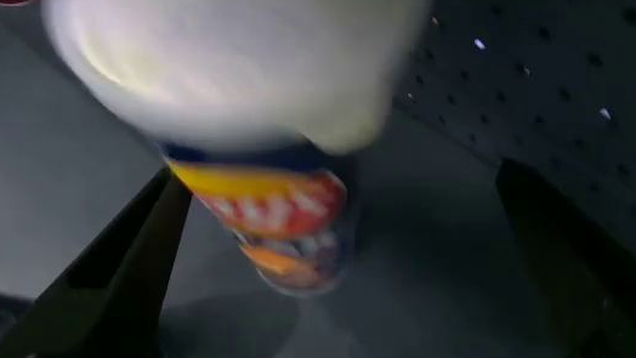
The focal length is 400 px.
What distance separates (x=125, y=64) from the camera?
6.5cm

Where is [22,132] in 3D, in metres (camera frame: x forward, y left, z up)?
(0.306, 0.231, 0.036)

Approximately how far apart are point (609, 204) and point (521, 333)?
97 millimetres

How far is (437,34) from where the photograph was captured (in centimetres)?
24.4

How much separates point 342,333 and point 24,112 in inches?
11.86

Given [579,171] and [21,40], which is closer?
[579,171]

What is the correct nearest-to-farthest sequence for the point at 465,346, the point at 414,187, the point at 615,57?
the point at 615,57 → the point at 465,346 → the point at 414,187

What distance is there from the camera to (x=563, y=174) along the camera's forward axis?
0.25m

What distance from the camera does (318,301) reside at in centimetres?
24.7

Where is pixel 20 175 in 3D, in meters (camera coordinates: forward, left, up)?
(0.289, 0.221, 0.003)

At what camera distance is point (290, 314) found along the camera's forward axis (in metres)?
0.24

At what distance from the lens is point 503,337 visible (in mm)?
237

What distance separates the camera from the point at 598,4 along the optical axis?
174mm

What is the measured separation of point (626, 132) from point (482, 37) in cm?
8.9

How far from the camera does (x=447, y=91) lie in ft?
0.89

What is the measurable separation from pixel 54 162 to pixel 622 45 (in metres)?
0.36

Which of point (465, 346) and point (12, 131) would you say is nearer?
point (465, 346)

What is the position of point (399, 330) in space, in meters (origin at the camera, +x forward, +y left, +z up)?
(0.239, -0.050, -0.093)

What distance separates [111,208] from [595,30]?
0.30 meters

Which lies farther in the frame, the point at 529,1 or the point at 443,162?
the point at 443,162

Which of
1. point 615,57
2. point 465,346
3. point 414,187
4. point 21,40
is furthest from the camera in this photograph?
point 21,40

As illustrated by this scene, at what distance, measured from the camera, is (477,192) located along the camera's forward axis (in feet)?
0.92

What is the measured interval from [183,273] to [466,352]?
182 mm
